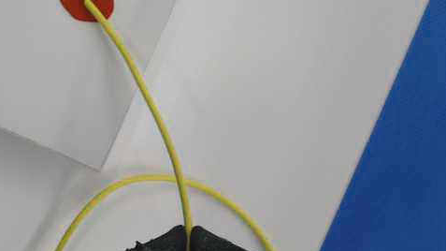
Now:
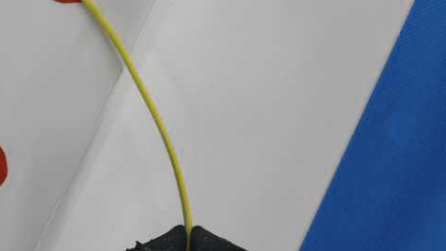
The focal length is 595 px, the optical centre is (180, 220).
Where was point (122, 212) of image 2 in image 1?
[214, 61]
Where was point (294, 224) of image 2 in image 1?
[377, 74]
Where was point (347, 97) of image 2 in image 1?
out of view
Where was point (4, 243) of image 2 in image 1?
[111, 76]
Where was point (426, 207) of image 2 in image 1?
out of view
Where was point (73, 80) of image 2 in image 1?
out of view
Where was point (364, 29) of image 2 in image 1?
out of view
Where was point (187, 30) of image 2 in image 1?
out of view
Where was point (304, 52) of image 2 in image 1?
out of view
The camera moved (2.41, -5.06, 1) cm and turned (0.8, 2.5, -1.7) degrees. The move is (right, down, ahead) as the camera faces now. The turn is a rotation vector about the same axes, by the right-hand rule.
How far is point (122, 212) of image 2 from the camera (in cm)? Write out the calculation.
Same point in image 1: (214, 61)
Lens distortion: small
Corrected for the turn = (214, 61) rotated by (-0.8, -2.5, 1.7) degrees = (192, 71)
Disparity in y = 71 - 212 = -141 px
Pixels from centre = 71 - 220 = -149 px
Depth = (focal length × move down - pixels from centre × move ahead) / disparity = (595 × (-5.06) - (-149) × 1) / (-141) = (-3010.7 - (-149)) / (-141) = -2861.7 / (-141) = 20.3 cm
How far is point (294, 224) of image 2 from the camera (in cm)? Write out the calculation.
Same point in image 1: (377, 74)
Lens distortion: small
Corrected for the turn = (377, 74) rotated by (-0.8, -2.5, 1.7) degrees = (352, 90)
Disparity in y = 90 - 224 = -134 px
Pixels from centre = 90 - 220 = -130 px
Depth = (focal length × move down - pixels from centre × move ahead) / disparity = (595 × (-5.06) - (-130) × 1) / (-134) = (-3010.7 - (-130)) / (-134) = -2880.7 / (-134) = 21.5 cm
